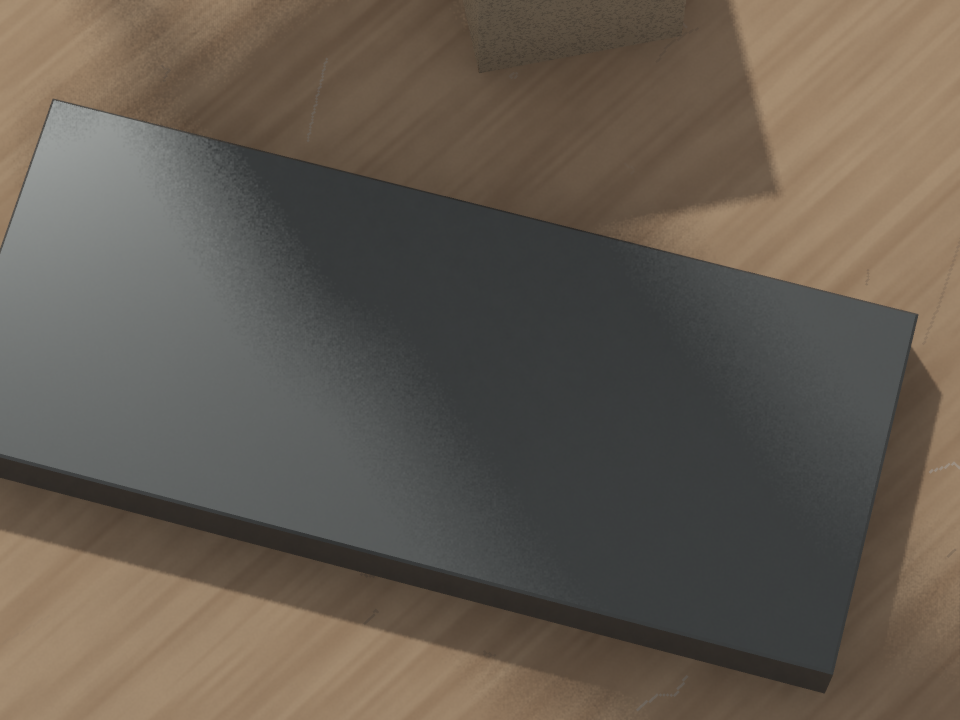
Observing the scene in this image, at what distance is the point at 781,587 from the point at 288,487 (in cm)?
13.6

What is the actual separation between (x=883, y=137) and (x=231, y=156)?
190mm

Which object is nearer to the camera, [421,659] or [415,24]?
[421,659]

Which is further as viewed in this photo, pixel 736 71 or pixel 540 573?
pixel 736 71

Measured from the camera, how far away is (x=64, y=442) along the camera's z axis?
82.6cm

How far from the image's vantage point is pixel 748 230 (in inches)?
34.32

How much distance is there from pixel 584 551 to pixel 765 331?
0.267 feet

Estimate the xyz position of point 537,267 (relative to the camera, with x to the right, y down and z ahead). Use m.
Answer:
(0.016, -0.026, 0.843)

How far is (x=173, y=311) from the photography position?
2.754ft

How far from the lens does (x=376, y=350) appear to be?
835 mm

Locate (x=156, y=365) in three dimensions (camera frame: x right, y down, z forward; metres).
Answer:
(-0.089, 0.002, 0.834)

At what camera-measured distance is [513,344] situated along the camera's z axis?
2.742 feet

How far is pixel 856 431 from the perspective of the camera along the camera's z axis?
827mm

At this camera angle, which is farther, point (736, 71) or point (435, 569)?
point (736, 71)

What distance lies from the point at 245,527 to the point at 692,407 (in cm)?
12.7

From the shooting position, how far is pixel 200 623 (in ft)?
2.731

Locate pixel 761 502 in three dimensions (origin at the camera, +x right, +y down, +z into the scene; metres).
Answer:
(0.076, 0.039, 0.820)

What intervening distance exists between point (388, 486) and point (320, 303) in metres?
0.057

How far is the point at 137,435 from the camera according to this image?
827mm

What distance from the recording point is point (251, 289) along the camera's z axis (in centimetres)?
84.2

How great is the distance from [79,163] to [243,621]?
13.8 centimetres
